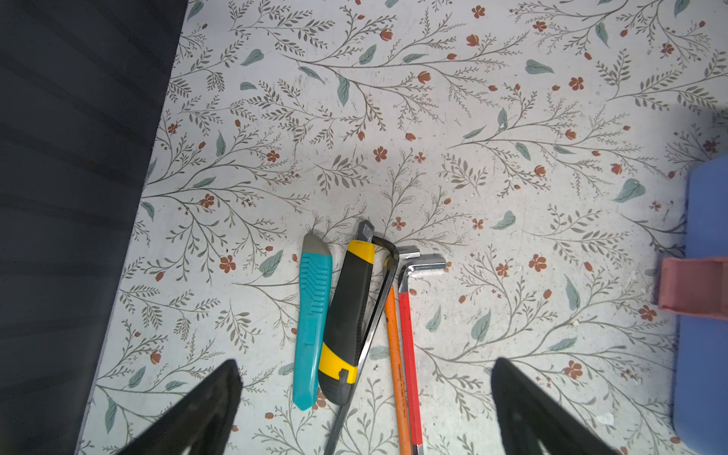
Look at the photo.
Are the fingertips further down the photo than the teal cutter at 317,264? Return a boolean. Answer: True.
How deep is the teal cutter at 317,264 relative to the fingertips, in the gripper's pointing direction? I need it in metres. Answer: 0.160 metres.
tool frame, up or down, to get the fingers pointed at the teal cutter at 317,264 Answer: Down.
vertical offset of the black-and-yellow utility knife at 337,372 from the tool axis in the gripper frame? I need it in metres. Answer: Down by 0.132 metres.
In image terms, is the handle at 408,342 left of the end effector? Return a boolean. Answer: False
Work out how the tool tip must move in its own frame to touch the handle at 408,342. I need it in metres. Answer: Right by 0.045 metres, down by 0.118 metres and forward by 0.115 metres.
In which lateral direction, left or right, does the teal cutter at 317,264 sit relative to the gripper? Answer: Left.
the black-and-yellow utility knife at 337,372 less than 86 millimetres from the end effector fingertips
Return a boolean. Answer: False
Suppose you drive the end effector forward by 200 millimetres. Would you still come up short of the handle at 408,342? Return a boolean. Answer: False
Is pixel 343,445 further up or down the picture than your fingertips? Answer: Down.
